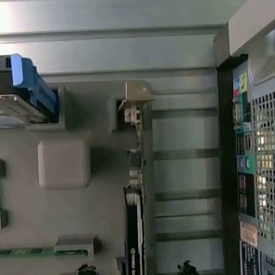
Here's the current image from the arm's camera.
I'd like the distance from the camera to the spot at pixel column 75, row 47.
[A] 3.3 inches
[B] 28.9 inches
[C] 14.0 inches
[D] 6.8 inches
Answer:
C
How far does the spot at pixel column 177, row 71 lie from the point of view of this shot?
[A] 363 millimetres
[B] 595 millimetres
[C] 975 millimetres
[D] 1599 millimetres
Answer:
A
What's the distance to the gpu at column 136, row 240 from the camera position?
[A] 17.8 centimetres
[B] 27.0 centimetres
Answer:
B
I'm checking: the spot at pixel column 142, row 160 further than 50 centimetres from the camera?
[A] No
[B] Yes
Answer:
A
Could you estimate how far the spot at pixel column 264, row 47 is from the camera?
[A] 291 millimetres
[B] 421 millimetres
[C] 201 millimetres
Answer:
A
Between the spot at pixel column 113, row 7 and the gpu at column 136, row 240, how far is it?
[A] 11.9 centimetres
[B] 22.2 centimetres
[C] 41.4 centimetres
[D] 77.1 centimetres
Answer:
B
